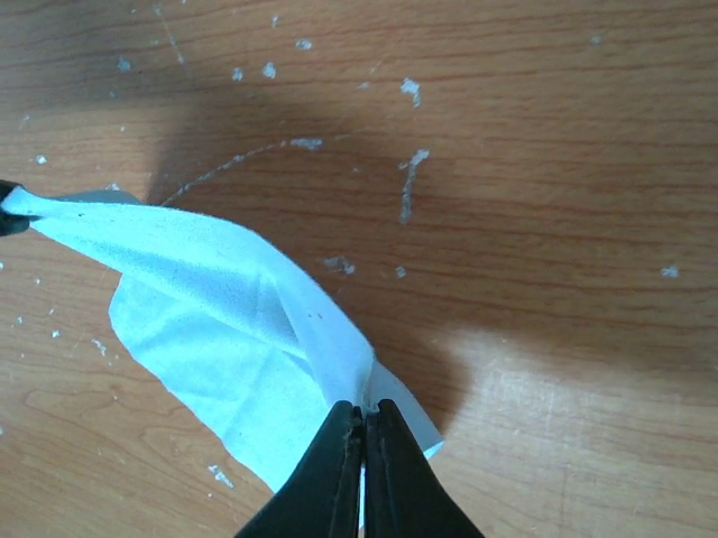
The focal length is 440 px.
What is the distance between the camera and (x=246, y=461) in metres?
0.17

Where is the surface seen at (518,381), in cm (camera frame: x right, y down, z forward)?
(4.3, 3.1, 11.7)

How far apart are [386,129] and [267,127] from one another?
40 mm

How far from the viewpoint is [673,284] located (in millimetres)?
97

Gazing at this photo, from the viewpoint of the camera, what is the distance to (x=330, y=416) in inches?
3.25

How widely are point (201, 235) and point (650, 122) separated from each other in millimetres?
112

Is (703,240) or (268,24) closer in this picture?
(703,240)

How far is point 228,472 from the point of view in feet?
0.58

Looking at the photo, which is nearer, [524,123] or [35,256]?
[524,123]

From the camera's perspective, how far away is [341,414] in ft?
0.27

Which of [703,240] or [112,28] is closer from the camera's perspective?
[703,240]

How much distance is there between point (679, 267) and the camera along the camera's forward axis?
0.10m

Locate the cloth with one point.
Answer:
[224,325]

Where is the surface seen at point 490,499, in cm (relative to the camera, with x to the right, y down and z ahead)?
(3.9, 6.9, 12.9)

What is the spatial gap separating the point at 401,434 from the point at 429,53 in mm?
90

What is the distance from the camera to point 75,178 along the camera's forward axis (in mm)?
181

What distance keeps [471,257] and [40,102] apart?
186 millimetres

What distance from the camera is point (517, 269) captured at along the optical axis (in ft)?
0.36
